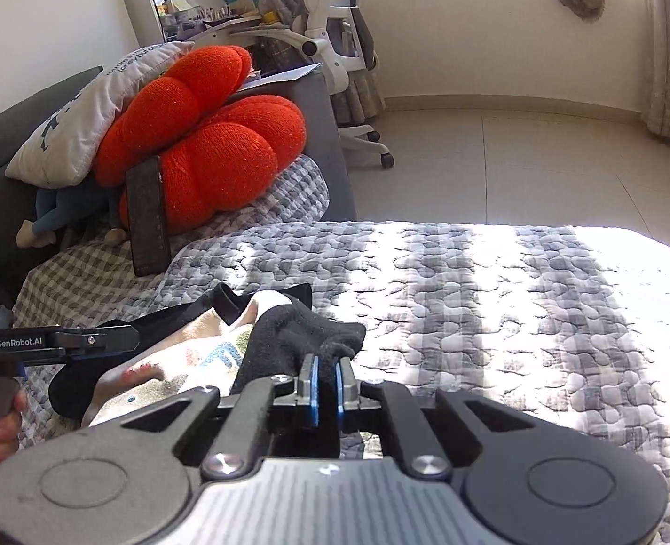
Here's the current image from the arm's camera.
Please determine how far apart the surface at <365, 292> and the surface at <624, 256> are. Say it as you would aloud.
twenty-seven centimetres

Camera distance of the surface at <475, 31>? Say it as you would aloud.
one hundred forty-seven centimetres

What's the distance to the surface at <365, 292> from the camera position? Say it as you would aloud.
thirty-one centimetres

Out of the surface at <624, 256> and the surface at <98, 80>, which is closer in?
the surface at <624, 256>

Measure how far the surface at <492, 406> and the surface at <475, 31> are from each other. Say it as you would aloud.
two hundred nine centimetres

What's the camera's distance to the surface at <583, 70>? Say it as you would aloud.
one hundred thirty-three centimetres

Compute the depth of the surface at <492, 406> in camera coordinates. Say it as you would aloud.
seven centimetres

